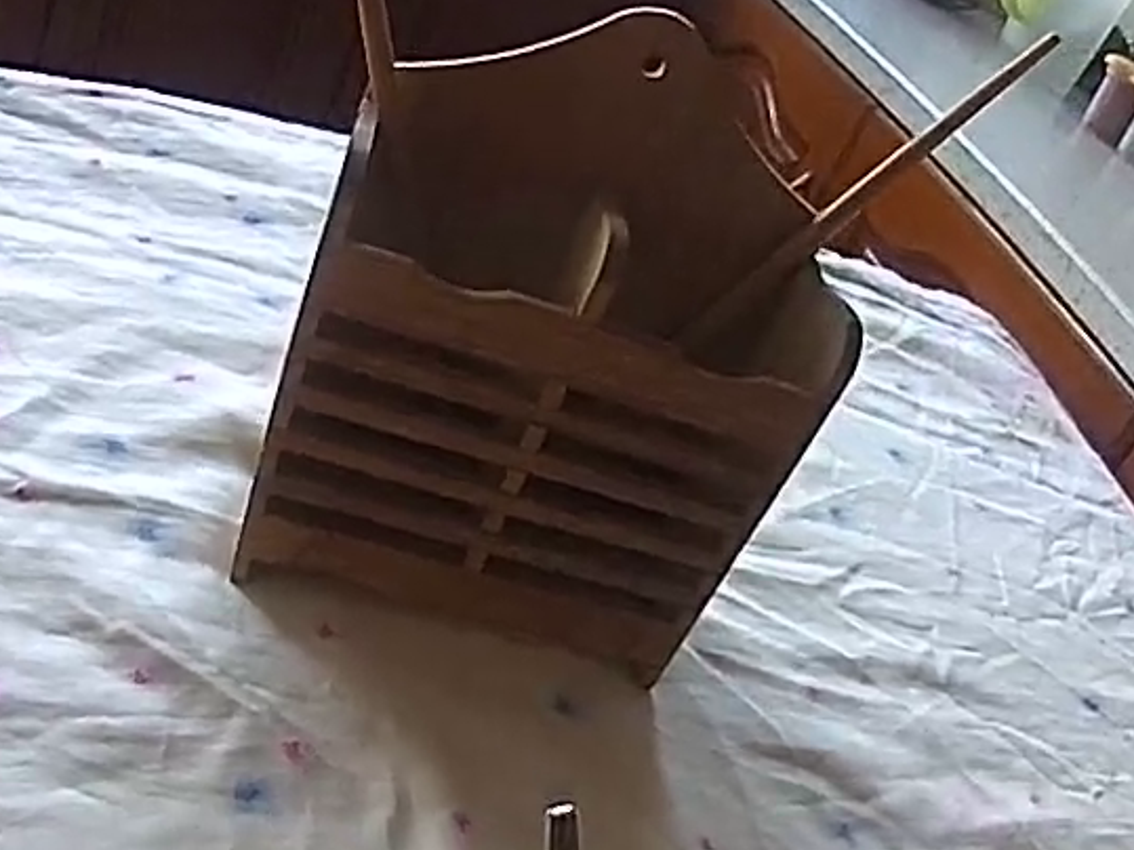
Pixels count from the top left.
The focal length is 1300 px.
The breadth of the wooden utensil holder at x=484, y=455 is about 14.7 cm.
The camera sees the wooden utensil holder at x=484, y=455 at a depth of 36.6 cm.
